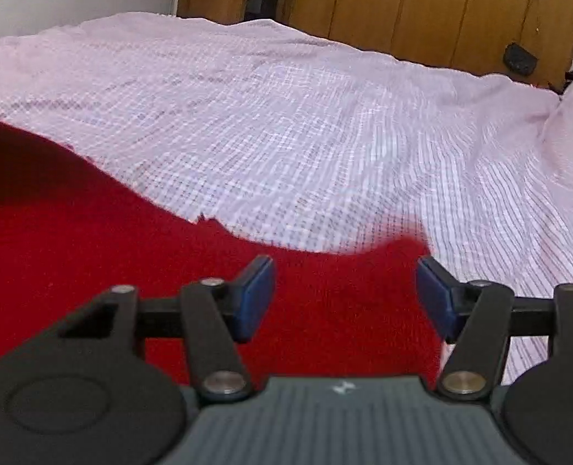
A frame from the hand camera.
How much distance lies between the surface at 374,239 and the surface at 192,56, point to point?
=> They're about 0.631 meters apart.
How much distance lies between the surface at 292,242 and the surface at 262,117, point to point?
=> They're about 0.278 meters apart.
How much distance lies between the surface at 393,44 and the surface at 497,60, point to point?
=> They're about 0.670 meters apart.
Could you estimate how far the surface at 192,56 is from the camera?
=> It's roughly 0.770 meters from the lens.
